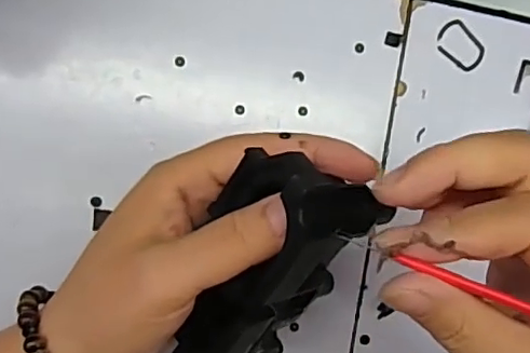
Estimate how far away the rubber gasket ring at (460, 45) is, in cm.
32.2
